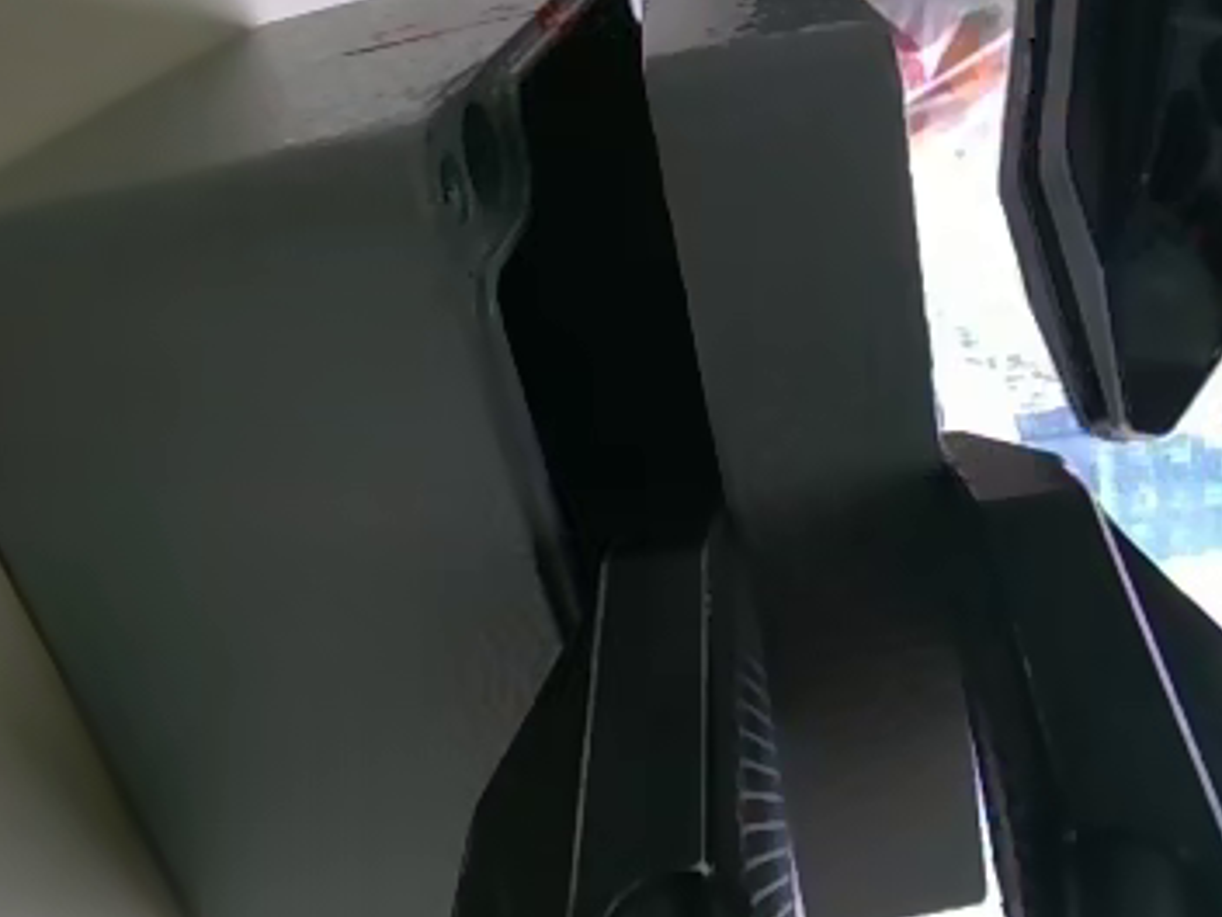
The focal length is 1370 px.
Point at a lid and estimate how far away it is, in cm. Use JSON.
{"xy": [803, 467], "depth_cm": 9.0}
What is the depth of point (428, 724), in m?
0.097
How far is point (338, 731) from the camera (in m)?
0.099
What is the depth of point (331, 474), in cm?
8.9
